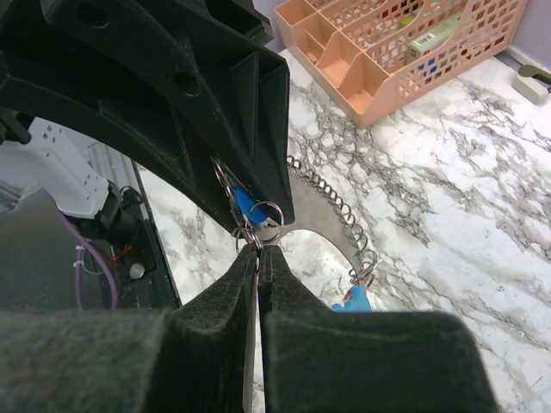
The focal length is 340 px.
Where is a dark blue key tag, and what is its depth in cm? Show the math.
Position in the image: (245, 202)
Edge pixels: (235, 190), (262, 222)
Apparent size = sqrt((262 - 235)**2 + (222 - 190)**2) = 42 px
Physical size ~ 1.9 cm
Depth = focal length * physical size / apparent size = 340 * 1.9 / 42 = 15.4 cm
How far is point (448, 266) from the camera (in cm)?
47.6
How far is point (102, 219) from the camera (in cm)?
52.4
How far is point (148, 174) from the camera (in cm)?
71.1
